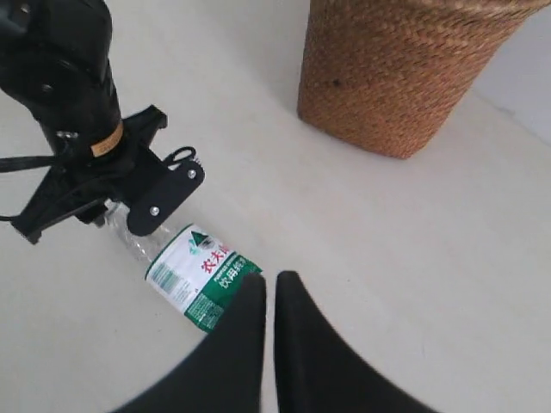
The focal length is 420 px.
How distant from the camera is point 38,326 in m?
0.419

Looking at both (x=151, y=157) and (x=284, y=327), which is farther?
(x=151, y=157)

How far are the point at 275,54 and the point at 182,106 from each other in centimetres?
16.0

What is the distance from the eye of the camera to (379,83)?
429 mm

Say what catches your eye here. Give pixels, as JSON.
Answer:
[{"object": "bottle", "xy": [202, 275]}]

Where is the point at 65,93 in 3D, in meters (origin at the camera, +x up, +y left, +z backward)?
(0.056, 0.122, -0.249)

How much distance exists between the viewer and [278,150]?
1.771 ft

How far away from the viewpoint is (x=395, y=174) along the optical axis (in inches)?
21.00

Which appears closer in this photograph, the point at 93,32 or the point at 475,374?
the point at 93,32

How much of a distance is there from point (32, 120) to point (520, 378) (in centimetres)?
62.3

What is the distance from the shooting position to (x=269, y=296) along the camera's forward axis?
0.328 feet

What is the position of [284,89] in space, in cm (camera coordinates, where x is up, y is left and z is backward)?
(13.8, -1.4, -59.0)

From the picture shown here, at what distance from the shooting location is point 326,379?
6.8 cm

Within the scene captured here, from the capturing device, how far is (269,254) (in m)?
0.471

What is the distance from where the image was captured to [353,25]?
390 millimetres

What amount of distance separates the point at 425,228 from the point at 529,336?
14.9 centimetres

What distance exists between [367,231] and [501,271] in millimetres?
153

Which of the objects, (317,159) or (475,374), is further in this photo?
(317,159)
